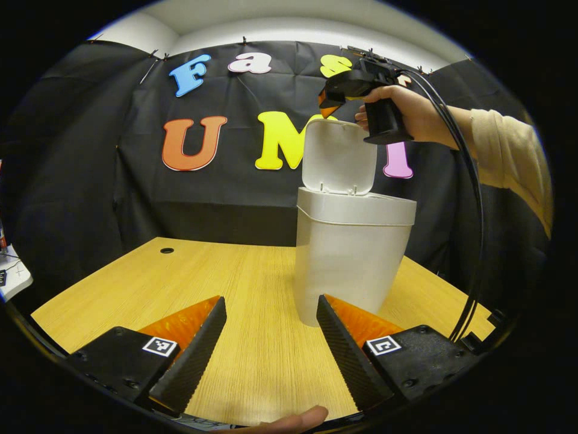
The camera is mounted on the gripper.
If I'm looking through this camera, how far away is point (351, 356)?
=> ~0.070 meters
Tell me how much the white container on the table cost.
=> Can't tell from the photo.
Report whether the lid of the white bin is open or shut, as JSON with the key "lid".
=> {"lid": "open"}
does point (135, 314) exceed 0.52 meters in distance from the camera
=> No
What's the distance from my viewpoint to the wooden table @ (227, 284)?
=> ~0.424 meters
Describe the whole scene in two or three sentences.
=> A white bin stands on a light wooden table in front of a black backdrop decorated with large colourful letters. A person's arm reaches in from the right holding a black gripper device, and two gripper jaws with orange inserts show in the foreground.
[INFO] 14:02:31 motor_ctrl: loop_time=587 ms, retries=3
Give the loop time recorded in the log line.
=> 587 ms
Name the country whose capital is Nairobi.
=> Nairobi is the capital of Kenya.
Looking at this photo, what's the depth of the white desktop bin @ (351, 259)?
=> ~0.267 meters
